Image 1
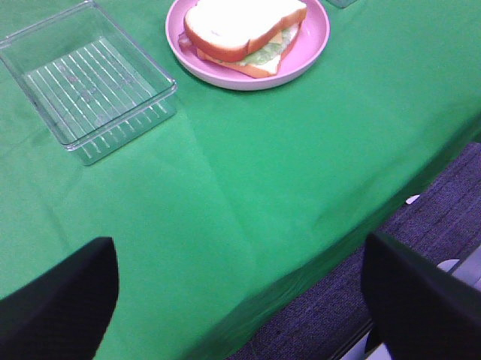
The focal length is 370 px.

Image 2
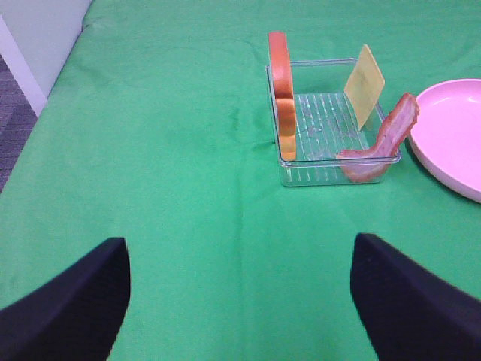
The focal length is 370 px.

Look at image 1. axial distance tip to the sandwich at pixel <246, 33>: 0.360 meters
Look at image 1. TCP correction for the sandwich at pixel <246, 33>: right by 0.014 meters, up by 0.060 meters
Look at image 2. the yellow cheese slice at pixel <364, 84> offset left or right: right by 0.169 meters
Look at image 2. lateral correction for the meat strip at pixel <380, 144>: right by 0.172 meters
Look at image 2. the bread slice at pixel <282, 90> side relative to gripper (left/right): right
